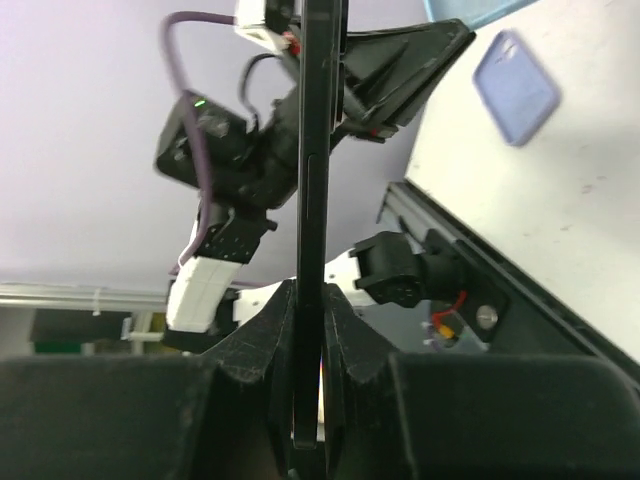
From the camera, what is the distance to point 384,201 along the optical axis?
799 mm

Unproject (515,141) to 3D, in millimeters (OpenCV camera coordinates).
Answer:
(229, -113, 454)

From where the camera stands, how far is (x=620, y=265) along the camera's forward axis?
335 mm

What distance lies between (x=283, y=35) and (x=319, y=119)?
0.230m

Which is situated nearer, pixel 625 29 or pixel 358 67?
pixel 358 67

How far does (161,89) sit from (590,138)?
57.3 centimetres

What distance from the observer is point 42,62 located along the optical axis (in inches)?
22.15

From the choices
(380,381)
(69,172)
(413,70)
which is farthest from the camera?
(69,172)

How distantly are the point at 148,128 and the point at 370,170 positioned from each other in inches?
15.78

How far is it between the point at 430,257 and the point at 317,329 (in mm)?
434

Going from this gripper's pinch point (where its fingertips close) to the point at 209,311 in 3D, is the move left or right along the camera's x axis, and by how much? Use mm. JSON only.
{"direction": "left", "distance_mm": 134}

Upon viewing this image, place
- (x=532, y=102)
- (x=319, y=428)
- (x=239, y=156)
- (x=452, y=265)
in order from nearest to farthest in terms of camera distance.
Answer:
1. (x=319, y=428)
2. (x=239, y=156)
3. (x=532, y=102)
4. (x=452, y=265)

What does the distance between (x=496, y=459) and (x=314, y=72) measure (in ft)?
0.297

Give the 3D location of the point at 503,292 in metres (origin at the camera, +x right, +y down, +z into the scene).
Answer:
(0.217, 0.063, 0.457)

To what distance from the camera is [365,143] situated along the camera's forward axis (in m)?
0.737

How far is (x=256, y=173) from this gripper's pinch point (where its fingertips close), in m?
0.204

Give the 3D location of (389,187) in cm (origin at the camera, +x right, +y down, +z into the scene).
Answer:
(14.2, -10.2, 78.3)

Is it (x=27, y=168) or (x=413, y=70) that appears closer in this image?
(x=413, y=70)

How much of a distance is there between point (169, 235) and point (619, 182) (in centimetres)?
66.2

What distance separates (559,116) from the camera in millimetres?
407

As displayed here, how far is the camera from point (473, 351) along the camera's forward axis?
506 millimetres

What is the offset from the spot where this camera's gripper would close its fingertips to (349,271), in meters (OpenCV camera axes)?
(0.043, 0.023, 0.349)

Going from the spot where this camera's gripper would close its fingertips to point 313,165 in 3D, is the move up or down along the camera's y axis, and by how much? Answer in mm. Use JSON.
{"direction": "up", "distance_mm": 38}

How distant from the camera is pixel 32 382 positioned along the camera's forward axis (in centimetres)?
3.2

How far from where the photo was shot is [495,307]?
18.29 inches

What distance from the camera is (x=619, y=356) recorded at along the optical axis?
329 mm

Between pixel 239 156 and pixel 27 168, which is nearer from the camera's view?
pixel 239 156
